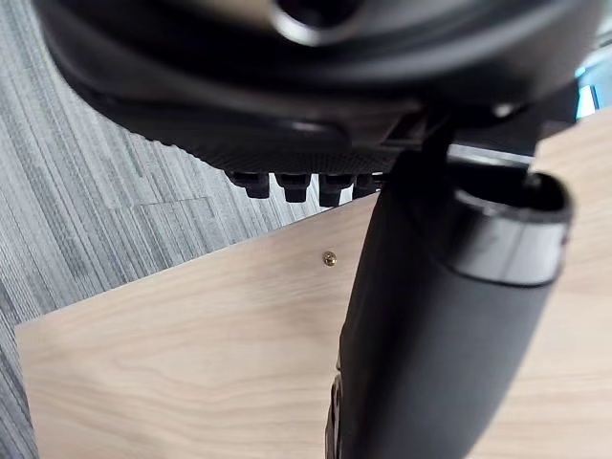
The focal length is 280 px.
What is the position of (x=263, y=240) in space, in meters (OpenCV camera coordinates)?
(-0.031, -0.001, 0.160)

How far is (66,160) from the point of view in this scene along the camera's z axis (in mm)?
606

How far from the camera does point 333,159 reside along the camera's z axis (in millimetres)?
64

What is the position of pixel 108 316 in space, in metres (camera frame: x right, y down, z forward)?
(-0.180, 0.063, 0.244)

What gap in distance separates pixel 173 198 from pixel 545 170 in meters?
0.86

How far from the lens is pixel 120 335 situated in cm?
23.8

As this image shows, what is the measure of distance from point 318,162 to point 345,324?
0.04m

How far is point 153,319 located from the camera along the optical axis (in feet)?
0.71

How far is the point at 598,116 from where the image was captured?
9.7cm

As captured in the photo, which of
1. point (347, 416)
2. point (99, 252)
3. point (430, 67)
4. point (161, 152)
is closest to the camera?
point (430, 67)

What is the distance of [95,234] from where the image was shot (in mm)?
623

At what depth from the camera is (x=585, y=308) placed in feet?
0.32

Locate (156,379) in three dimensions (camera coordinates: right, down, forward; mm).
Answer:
(-125, 106, 219)

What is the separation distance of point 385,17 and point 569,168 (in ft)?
0.33

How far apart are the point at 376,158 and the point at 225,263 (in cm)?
13.9

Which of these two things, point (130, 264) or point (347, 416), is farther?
point (130, 264)

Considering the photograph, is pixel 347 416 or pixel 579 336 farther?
pixel 579 336

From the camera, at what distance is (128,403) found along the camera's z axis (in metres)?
0.24

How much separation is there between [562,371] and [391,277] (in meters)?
0.10

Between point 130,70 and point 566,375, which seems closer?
point 130,70

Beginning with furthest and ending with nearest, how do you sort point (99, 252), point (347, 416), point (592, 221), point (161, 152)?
1. point (161, 152)
2. point (99, 252)
3. point (592, 221)
4. point (347, 416)

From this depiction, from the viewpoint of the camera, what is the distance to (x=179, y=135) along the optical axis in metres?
0.06

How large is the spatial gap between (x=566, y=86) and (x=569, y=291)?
0.09m
